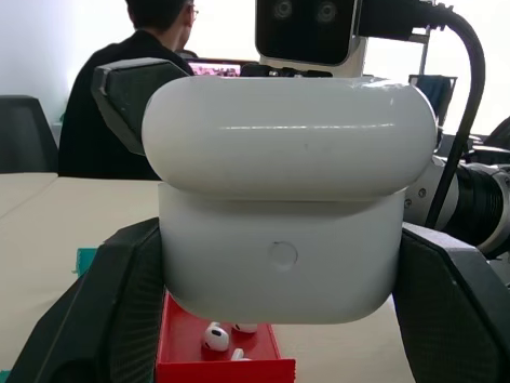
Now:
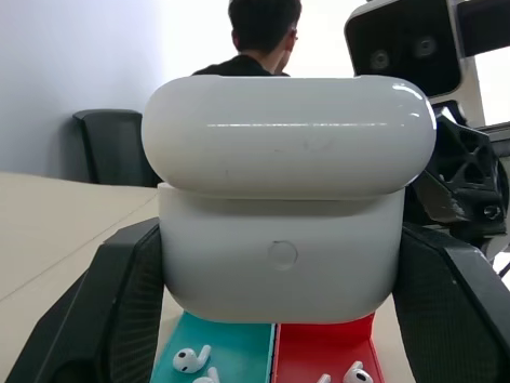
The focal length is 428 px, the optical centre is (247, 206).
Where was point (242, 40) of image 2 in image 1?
[138, 17]
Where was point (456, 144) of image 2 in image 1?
hidden
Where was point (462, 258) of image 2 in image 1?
on the gripper
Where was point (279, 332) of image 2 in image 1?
hidden
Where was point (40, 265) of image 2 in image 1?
out of view
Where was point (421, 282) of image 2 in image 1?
on the gripper
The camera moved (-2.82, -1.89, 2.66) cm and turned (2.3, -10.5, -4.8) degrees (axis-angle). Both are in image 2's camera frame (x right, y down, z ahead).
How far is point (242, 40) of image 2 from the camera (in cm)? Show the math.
Match in image 1: (138, 17)
Lens distortion: small
With the camera's turn undone = (138, 17) rotated by (-2.3, 10.5, 4.8) degrees = (234, 37)
Disparity in x = 234 − 242 = -8 px, too small to triangulate
Depth by eye ≈ 100.5 cm
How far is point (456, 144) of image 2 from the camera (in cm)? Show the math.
Match in image 1: hidden, so can't triangulate
Depth by eye ≈ 15.1 cm
